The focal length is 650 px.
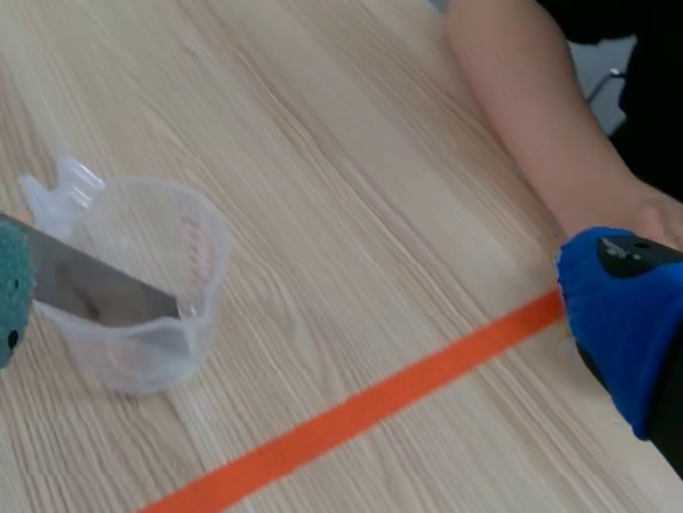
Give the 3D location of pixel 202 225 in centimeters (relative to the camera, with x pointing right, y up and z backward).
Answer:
(-7.1, 1.6, -33.5)

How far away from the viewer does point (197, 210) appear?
0.331m

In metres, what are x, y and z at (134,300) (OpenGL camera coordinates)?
(-0.106, -0.022, -0.337)

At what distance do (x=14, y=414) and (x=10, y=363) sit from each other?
0.099 feet

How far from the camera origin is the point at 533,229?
0.468 metres

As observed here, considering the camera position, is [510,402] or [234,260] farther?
[234,260]

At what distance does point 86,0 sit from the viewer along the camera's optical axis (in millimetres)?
560

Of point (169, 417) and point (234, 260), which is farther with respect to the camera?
point (234, 260)

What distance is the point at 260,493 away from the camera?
1.080ft

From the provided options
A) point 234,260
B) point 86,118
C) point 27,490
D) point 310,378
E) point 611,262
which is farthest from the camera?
point 86,118

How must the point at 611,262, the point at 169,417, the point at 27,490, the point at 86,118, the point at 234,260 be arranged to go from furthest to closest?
the point at 86,118, the point at 234,260, the point at 169,417, the point at 27,490, the point at 611,262

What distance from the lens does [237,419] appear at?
0.351 meters

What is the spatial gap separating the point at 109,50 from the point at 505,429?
1.367 feet

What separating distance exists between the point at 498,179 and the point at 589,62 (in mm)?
389

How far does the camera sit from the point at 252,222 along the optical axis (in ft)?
1.429

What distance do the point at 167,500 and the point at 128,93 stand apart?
1.019 feet

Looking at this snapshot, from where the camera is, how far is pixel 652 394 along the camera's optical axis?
0.308ft

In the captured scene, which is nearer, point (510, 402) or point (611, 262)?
point (611, 262)

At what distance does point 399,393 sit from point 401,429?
0.022 m

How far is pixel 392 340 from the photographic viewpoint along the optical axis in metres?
0.394

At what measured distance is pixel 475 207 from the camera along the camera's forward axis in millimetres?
472

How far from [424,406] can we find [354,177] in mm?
180

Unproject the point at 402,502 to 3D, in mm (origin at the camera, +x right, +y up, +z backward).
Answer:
(32, -126, -335)
